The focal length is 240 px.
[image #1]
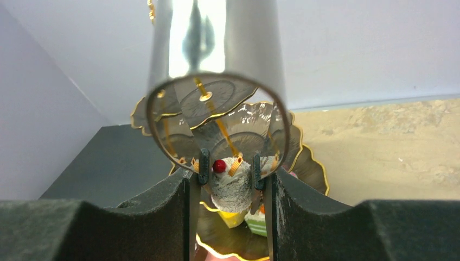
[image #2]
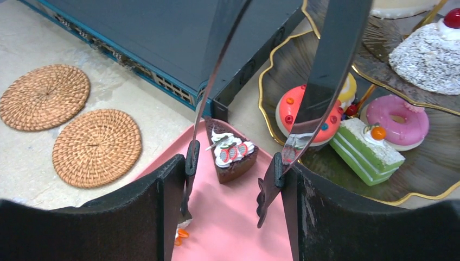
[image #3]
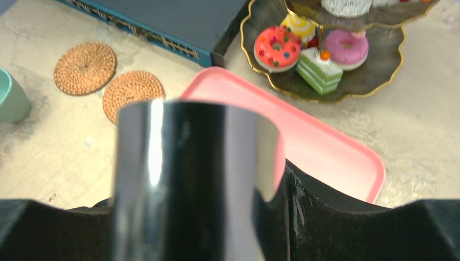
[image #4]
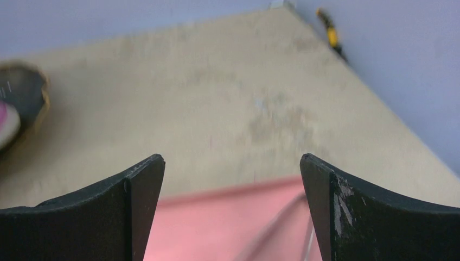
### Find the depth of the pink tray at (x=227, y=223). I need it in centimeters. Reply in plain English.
The camera sees the pink tray at (x=227, y=223) at a depth of 21.4 cm.

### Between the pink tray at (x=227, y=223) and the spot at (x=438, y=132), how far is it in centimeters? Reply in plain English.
Going straight from the spot at (x=438, y=132) to the pink tray at (x=227, y=223) covers 27.6 cm.

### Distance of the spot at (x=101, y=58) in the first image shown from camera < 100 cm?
yes

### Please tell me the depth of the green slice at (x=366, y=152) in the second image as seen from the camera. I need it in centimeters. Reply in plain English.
The green slice at (x=366, y=152) in the second image is at a depth of 22.5 cm.

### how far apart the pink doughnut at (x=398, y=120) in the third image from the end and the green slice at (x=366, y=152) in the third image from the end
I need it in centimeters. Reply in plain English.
The actual distance between the pink doughnut at (x=398, y=120) in the third image from the end and the green slice at (x=366, y=152) in the third image from the end is close to 7.2 cm.

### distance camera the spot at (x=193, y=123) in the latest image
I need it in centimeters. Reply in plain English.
In camera coordinates, the spot at (x=193, y=123) in the latest image has a depth of 29.6 cm.

